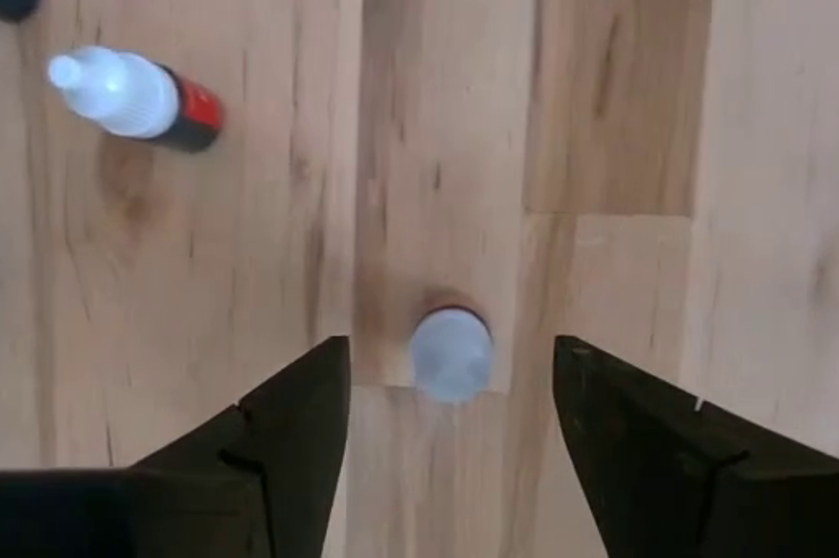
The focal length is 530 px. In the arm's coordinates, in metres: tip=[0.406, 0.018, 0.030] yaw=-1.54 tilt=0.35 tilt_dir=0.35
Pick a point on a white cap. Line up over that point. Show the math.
White cap: at (451, 345)
Where the gripper would land: (458, 355)
Gap right in the image ≈ -0.001 m
Gap up in the image ≈ 0.003 m
Image right, in the arm's axes = (cos(yaw), sin(yaw)) = (cos(-1.54), sin(-1.54)) = (0.031, -1.000)
Image up, in the arm's axes = (-sin(yaw), cos(yaw)) = (1.000, 0.031)
Move = gap right * image right + gap up * image up = -0.001 * (0.031, -1.000) + 0.003 * (1.000, 0.031) = (0.003, 0.001) m
New position = tip + move = (0.406, 0.018) + (0.003, 0.001) = (0.409, 0.019) m
Distance to move = sqrt(0.003^2 + 0.001^2) = 0.003 m
Lined up before the move (within 0.02 m)? 0.003 < 0.02, so yes
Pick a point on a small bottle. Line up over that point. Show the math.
Small bottle: at (121, 90)
Where the gripper would land: (458, 355)
Gap right in the image ≈ -0.066 m
Gap up in the image ≈ 0.054 m
Image right, in the arm's axes = (cos(yaw), sin(yaw)) = (cos(-1.54), sin(-1.54)) = (0.031, -1.000)
Image up, in the arm's axes = (-sin(yaw), cos(yaw)) = (1.000, 0.031)
Move = gap right * image right + gap up * image up = -0.066 * (0.031, -1.000) + 0.054 * (1.000, 0.031) = (0.052, 0.068) m
New position = tip + move = (0.406, 0.018) + (0.052, 0.068) = (0.458, 0.086) m
Distance to move = sqrt(0.052^2 + 0.068^2) = 0.086 m
Lined up before the move (within 0.02 m)? 0.086 >= 0.02, so no
